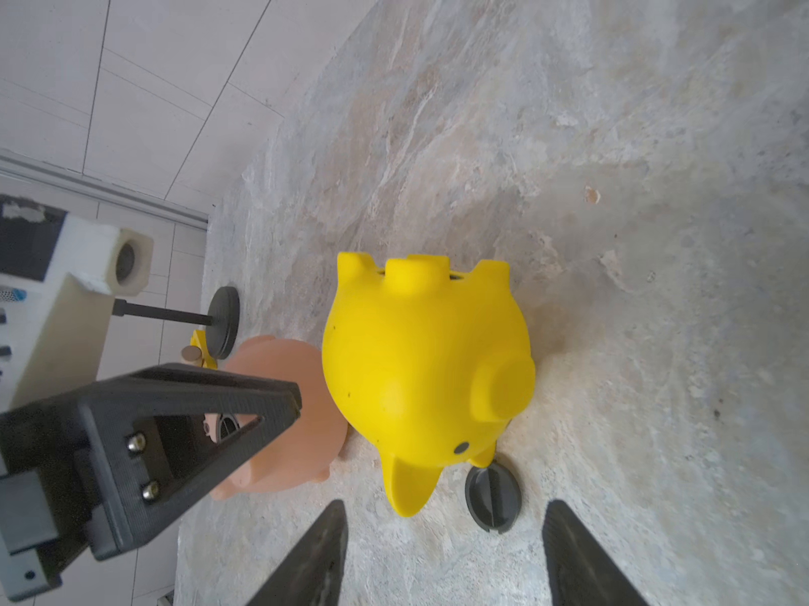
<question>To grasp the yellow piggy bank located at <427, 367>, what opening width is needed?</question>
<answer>Approximately 10 cm.</answer>
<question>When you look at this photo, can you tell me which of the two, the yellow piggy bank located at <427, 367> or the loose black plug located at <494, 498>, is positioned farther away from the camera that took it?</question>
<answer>Looks like the loose black plug.</answer>
